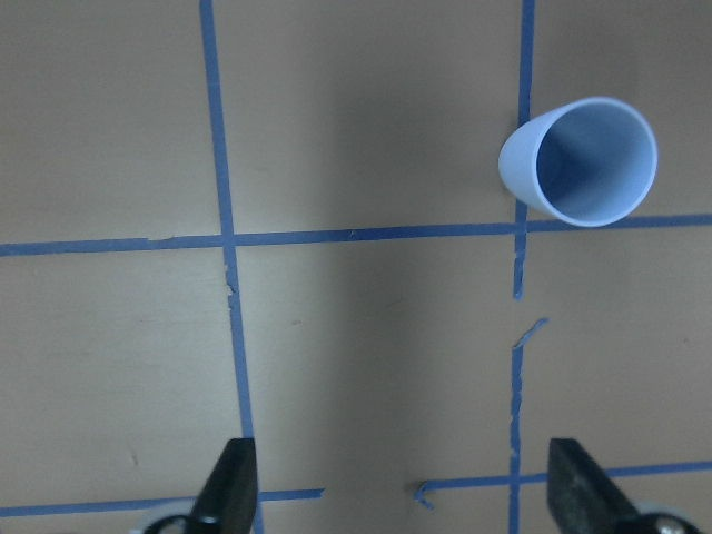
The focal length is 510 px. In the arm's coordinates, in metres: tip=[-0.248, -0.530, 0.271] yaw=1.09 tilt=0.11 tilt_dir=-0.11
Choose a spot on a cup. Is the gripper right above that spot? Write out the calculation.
Cup: pixel (580, 164)
Where the gripper would land: (361, 270)
Gap right in the picture ≈ 0.165 m
Gap up in the picture ≈ 0.085 m
Picture right, in the arm's axes = (cos(yaw), sin(yaw)) = (cos(1.09), sin(1.09)) = (0.462, 0.887)
Picture up, in the arm's axes = (-sin(yaw), cos(yaw)) = (-0.887, 0.462)
Move = gap right · picture right + gap up · picture up = 0.165 · (0.462, 0.887) + 0.085 · (-0.887, 0.462) = (0.001, 0.186) m
New position = tip + move = (-0.248, -0.530) + (0.001, 0.186) = (-0.247, -0.344) m
Distance to move = √(0.001² + 0.186²) = 0.186 m
Lined up (within 0.02 m)? 0.186 ≥ 0.02, so no
